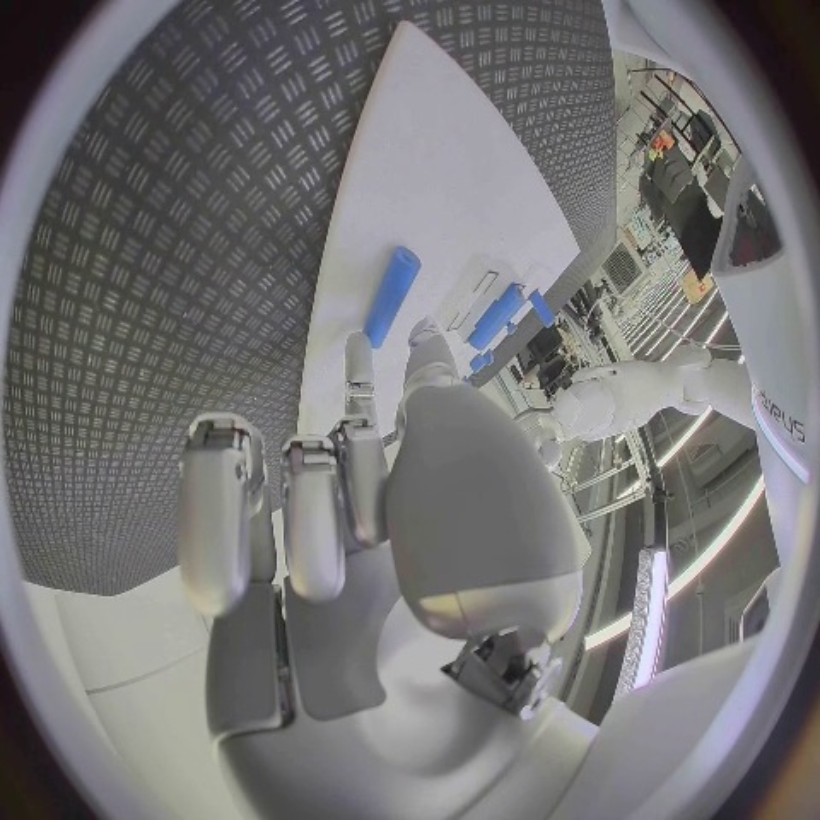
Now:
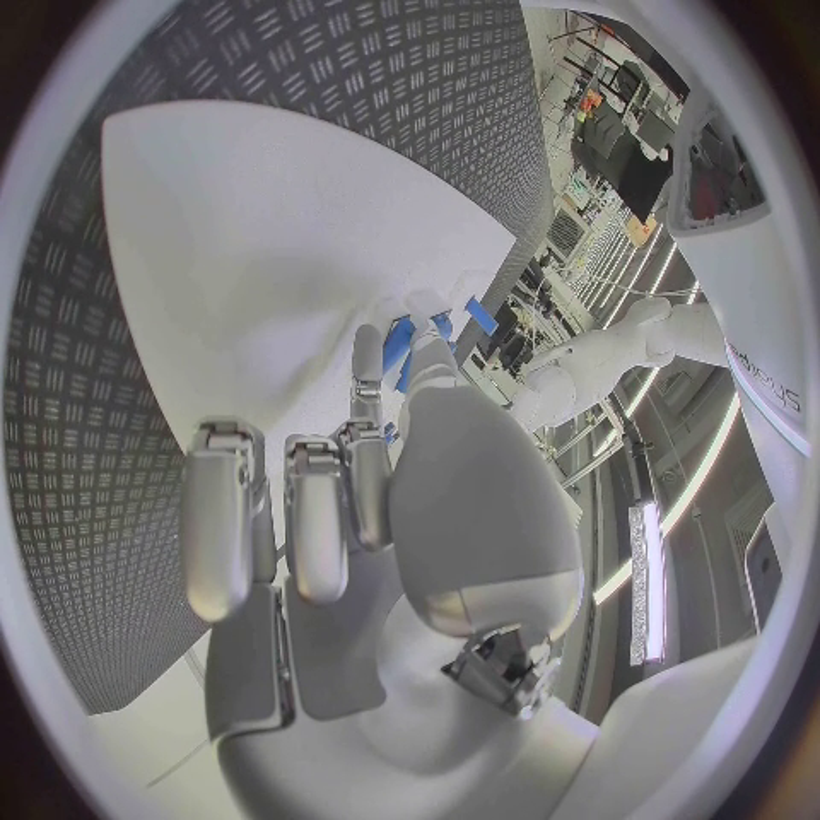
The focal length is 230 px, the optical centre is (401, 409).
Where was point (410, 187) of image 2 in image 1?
[522, 169]
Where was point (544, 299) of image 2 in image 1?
[593, 324]
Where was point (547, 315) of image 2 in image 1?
[594, 339]
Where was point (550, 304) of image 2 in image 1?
[599, 330]
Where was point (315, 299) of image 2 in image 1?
[446, 221]
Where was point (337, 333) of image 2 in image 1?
[446, 260]
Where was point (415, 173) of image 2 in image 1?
[527, 161]
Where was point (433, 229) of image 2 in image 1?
[526, 210]
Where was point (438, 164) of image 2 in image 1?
[540, 161]
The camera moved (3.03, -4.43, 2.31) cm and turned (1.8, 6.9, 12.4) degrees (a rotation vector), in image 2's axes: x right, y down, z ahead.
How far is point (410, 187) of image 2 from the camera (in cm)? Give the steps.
Same point in image 1: (522, 169)
Lens distortion: too large to triangulate
Estimated depth: about 8.7 cm
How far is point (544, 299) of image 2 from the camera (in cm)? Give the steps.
Same point in image 1: (593, 324)
Lens distortion: too large to triangulate
Estimated depth: about 65.6 cm
